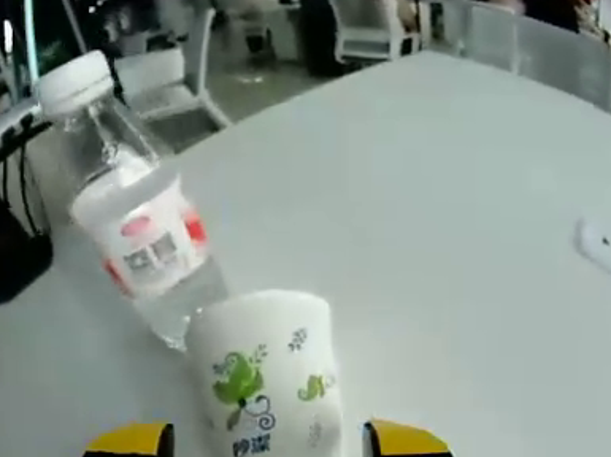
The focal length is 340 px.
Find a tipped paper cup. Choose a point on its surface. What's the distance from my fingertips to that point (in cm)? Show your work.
Where the fingertips would meet: pixel (284, 412), depth ≈ 12.8 cm
Tipped paper cup: pixel (264, 386), depth ≈ 12.3 cm
Forward = object depth - fingertip depth = 12.3 - 12.8 = -0.5 cm
Right of the fingertips ≈ -0.8 cm
Down from the fingertips ≈ -1.3 cm
Distance = sqrt(forward^2 + right^2 + down^2) = sqrt((-0.5)^2 + (-0.8)^2 + (-1.3)^2) = 1.6 cm
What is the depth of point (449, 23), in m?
2.844
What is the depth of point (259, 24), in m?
3.173
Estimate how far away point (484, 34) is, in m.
0.531
